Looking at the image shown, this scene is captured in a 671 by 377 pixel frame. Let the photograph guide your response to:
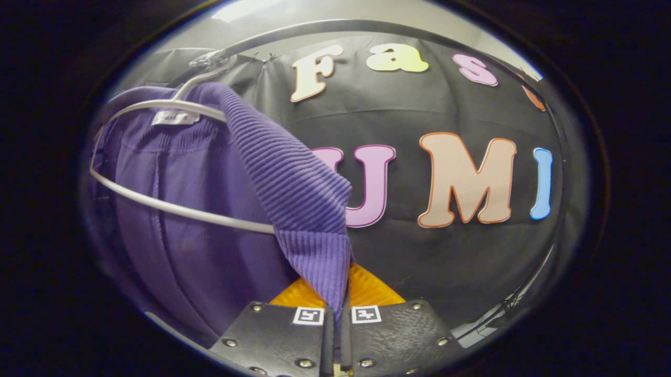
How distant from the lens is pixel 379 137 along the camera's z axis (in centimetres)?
46.1

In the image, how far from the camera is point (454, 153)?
355 millimetres

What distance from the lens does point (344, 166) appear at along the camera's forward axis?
52.0cm

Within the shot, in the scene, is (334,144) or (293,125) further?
(293,125)

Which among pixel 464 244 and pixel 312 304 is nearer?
pixel 312 304

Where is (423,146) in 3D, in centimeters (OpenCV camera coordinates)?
(23.1, -14.0, 38.5)

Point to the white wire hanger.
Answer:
[173,207]

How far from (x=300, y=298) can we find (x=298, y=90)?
0.767 meters

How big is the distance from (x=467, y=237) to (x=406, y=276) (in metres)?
0.244

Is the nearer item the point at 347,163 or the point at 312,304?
the point at 312,304

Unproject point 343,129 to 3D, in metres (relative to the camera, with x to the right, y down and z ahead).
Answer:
(0.022, -0.235, 0.507)

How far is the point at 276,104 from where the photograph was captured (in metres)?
0.626

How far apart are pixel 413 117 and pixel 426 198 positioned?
272 millimetres

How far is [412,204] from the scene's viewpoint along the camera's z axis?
441 mm

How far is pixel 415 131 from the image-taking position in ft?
1.349

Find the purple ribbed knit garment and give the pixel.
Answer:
(293,183)

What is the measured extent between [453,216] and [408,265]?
221 millimetres

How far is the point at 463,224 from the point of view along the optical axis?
0.388 metres

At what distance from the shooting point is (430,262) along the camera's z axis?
424mm
